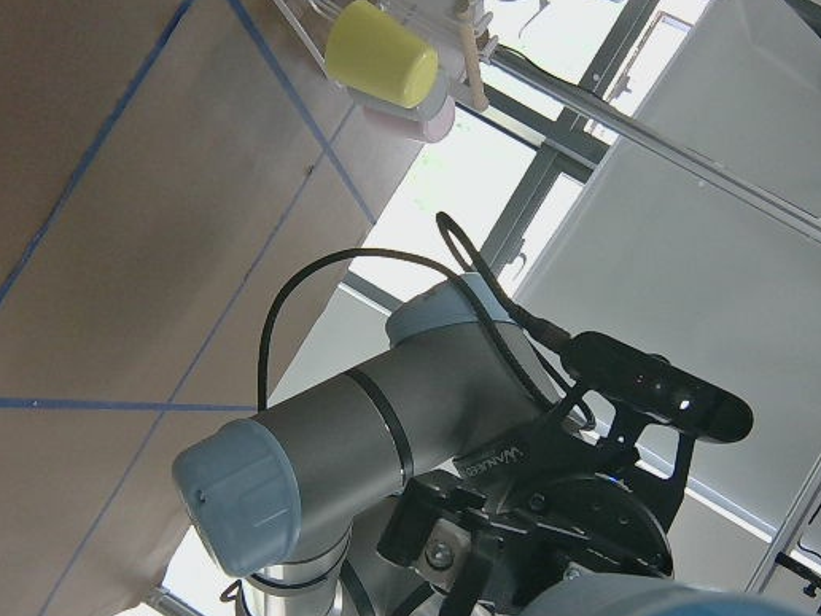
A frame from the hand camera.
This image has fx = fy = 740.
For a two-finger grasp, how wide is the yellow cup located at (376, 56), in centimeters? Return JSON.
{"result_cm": 6.5}
